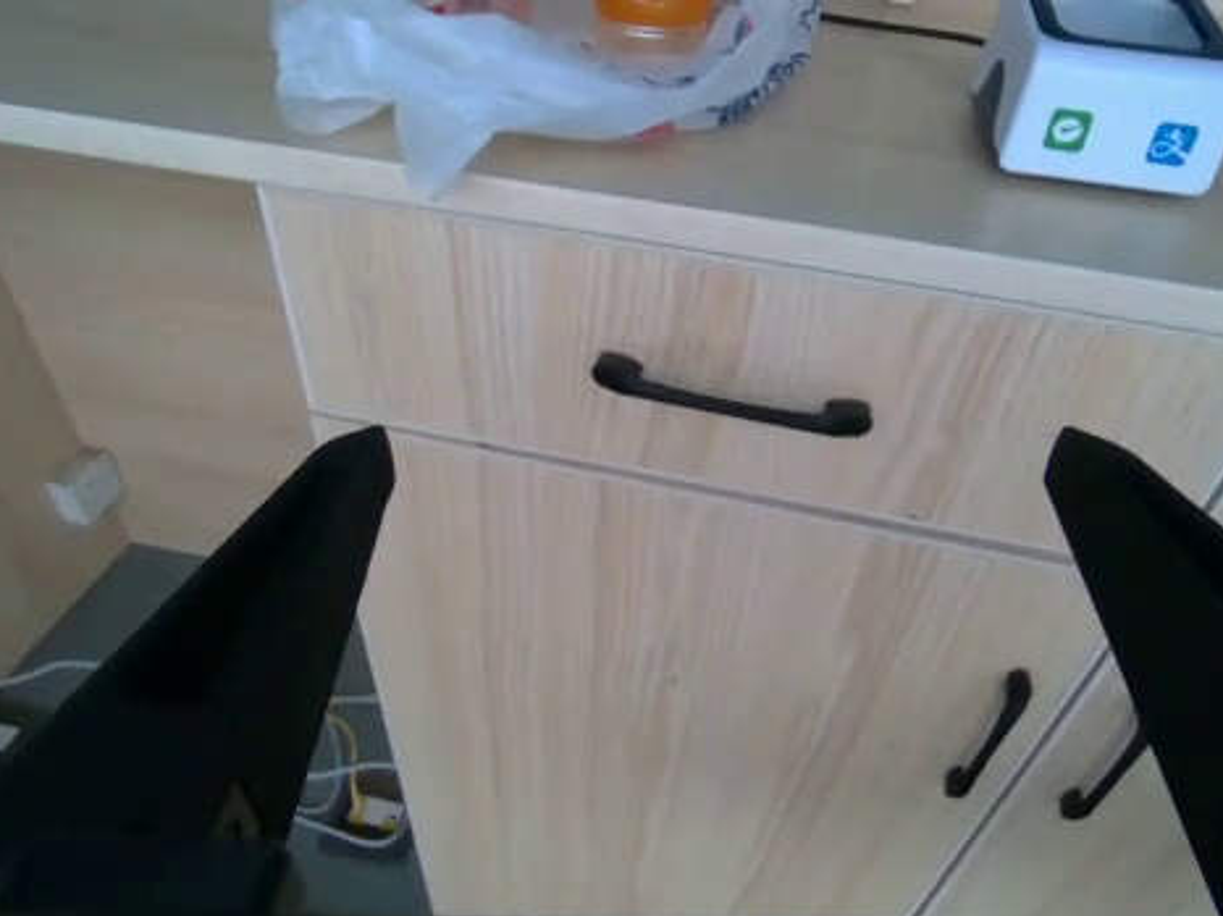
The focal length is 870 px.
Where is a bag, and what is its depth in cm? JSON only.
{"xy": [481, 77], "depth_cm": 34.7}
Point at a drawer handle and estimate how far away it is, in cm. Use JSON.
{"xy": [1079, 801], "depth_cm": 57.7}
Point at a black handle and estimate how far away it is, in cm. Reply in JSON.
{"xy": [849, 418], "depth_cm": 40.9}
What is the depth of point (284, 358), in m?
1.093
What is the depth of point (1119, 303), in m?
0.361
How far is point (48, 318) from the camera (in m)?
1.134
